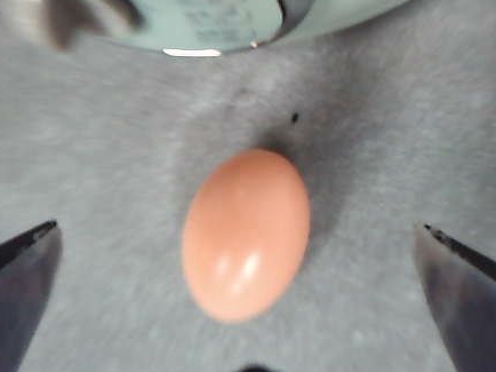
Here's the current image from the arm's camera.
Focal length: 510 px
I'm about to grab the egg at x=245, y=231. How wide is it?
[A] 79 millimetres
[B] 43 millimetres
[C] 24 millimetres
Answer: B
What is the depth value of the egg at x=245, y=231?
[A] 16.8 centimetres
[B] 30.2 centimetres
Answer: A
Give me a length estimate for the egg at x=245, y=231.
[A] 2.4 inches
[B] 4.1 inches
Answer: A
